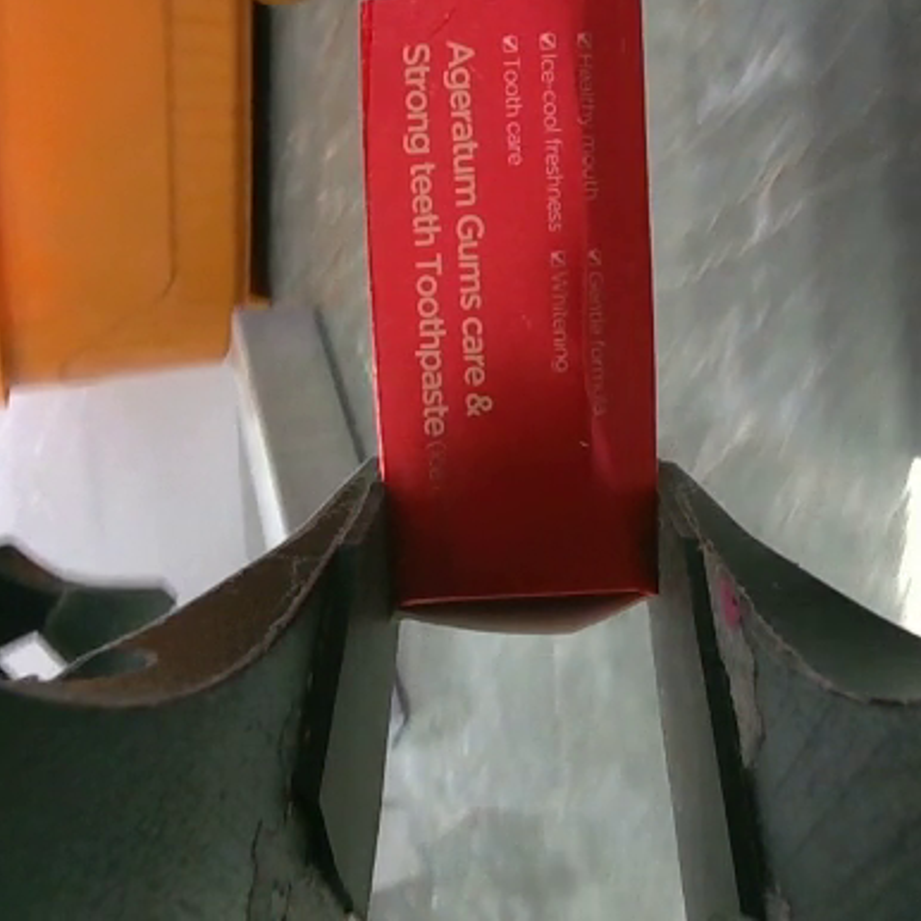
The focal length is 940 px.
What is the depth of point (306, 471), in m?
0.439
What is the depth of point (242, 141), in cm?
56.6
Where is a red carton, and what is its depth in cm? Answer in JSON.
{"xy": [504, 63], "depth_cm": 12.2}
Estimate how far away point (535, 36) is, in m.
0.122
